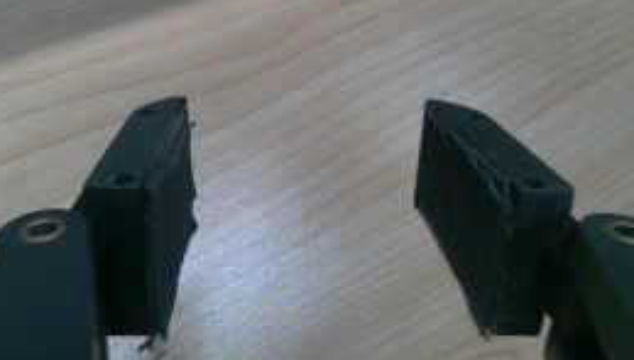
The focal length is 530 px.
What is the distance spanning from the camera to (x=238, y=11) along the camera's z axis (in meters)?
0.19

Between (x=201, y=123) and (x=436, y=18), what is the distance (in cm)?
10.7

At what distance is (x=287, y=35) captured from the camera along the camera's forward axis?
0.629ft

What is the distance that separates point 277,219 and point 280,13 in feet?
0.28

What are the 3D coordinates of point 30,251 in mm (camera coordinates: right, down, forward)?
(-38, 9, 67)

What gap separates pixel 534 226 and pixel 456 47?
0.14m

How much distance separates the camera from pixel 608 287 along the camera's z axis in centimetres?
6.6

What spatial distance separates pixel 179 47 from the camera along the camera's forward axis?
178 millimetres

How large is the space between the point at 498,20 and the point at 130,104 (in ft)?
0.49

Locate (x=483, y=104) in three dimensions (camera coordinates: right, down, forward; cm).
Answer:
(5.9, -2.8, 19.5)

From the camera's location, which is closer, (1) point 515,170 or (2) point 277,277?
(1) point 515,170

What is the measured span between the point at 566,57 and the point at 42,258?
211 mm

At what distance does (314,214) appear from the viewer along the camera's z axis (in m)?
0.16

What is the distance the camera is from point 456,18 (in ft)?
0.71

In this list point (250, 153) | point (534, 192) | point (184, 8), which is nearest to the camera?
point (534, 192)

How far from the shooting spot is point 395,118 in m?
0.18

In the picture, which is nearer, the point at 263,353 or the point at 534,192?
the point at 534,192

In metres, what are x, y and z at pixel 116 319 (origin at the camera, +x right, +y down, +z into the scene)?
(-0.031, 0.021, 0.081)

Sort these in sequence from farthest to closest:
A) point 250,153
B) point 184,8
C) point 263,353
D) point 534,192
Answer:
1. point 184,8
2. point 250,153
3. point 263,353
4. point 534,192

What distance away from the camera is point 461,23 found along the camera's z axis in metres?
0.21

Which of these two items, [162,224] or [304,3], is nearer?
[162,224]

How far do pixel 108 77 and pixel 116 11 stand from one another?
0.03 metres

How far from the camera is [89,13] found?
0.580ft
